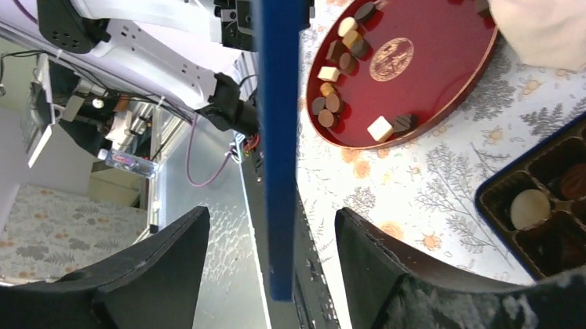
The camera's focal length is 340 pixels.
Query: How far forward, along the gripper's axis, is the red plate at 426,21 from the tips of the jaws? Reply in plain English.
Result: Looks like 15.1 inches.
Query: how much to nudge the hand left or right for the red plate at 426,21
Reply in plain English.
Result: 8.4 inches to the right.
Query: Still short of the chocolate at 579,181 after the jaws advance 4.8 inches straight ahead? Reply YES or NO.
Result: NO
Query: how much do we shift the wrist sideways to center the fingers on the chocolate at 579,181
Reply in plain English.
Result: 9.9 inches to the right or so.
